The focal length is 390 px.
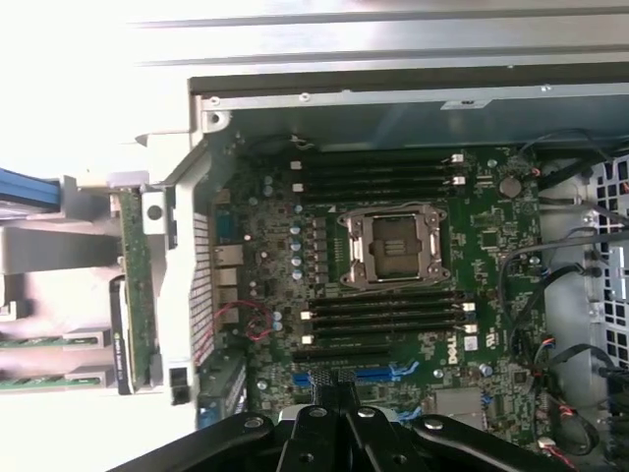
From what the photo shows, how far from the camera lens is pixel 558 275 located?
0.351 m

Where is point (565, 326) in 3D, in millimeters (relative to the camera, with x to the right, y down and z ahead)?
(249, 85, 378)

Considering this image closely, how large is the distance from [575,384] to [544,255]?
0.133m

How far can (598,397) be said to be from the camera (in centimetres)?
37.1

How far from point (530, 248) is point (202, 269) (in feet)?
0.920

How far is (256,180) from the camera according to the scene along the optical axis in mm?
361

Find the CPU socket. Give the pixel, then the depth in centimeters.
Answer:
(393, 247), 36.1 centimeters

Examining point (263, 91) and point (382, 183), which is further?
point (382, 183)

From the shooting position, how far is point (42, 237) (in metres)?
0.270

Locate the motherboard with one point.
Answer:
[491, 237]

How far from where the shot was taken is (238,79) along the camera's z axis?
0.213 meters

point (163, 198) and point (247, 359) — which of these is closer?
point (163, 198)

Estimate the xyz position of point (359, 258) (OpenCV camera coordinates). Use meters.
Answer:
(0.042, 0.016, 0.357)

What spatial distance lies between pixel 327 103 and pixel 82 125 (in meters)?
0.291

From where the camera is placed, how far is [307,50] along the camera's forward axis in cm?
38.3

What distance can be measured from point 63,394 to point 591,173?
0.561 meters

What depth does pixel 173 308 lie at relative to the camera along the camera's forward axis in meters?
0.209

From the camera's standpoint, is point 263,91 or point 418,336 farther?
point 418,336

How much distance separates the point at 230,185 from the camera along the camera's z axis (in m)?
0.361
